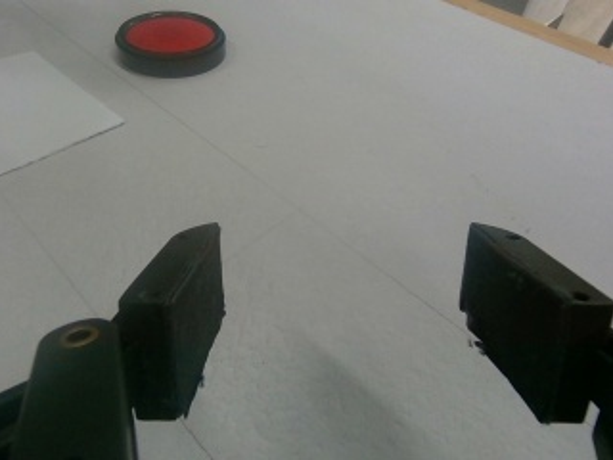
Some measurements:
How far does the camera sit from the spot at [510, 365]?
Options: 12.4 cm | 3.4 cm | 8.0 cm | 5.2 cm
8.0 cm
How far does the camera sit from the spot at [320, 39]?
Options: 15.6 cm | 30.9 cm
30.9 cm
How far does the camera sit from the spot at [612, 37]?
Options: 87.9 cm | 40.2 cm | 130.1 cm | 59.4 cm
130.1 cm
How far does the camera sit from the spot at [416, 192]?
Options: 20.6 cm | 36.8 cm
20.6 cm
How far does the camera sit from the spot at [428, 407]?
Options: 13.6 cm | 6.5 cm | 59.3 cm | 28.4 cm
13.6 cm
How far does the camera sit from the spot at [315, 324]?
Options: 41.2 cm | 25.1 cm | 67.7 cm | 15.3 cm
15.3 cm
